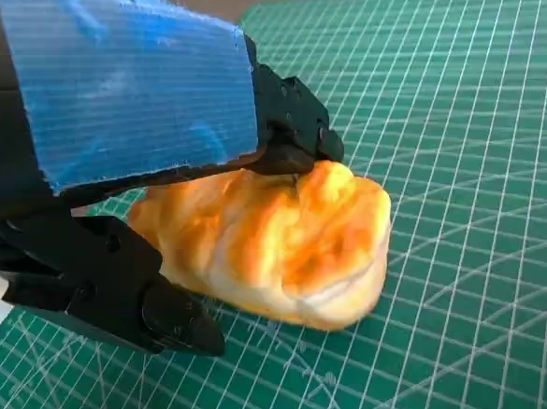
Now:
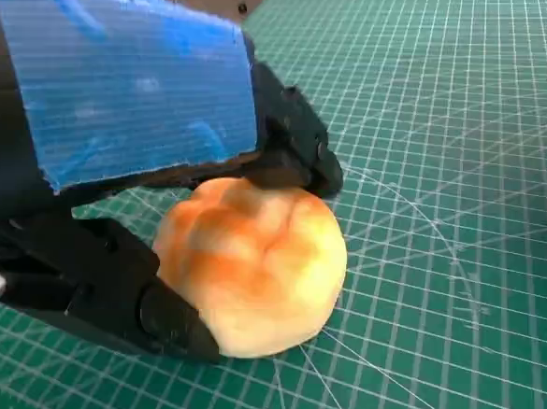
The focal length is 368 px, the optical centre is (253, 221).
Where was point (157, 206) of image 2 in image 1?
[51, 373]
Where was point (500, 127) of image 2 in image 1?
[515, 278]
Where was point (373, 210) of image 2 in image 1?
out of view
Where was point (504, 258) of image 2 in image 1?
out of view
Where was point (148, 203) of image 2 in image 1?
[44, 365]
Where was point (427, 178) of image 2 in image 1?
[378, 380]
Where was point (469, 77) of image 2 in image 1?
[484, 164]
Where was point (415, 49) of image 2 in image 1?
[414, 105]
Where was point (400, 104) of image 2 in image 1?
hidden
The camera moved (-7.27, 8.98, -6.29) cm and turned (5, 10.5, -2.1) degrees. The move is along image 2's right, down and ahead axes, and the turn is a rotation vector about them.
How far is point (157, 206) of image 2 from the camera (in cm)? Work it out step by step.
Same point in image 1: (51, 373)
Lens distortion: small
With the camera's turn undone = (51, 373) rotated by (-5, -10.5, 2.1) degrees = (-68, 426)
Parallax in x = -68 - 157 = -225 px
Pixels from centre = -68 - 253 = -321 px
Depth = (focal length * move right - pixels from centre * move ahead) / parallax = (368 * (-7.27) - (-321) * (-6.29)) / (-225) = (-2675.36 - 2019.09) / (-225) = -4694.45 / (-225) = 20.9 cm
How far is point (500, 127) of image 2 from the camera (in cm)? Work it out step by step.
Same point in image 1: (515, 278)
Lens distortion: small
With the camera's turn undone = (515, 278) rotated by (-5, -10.5, 2.1) degrees = (425, 312)
Parallax in y = 312 - 127 = 185 px
Pixels from centre = 312 - 221 = 91 px
Depth = (focal length * move down - pixels from centre * move ahead) / parallax = (368 * 8.98 - 91 * (-6.29)) / 185 = (3304.64 - (-572.39)) / 185 = 3877.03 / 185 = 21.0 cm
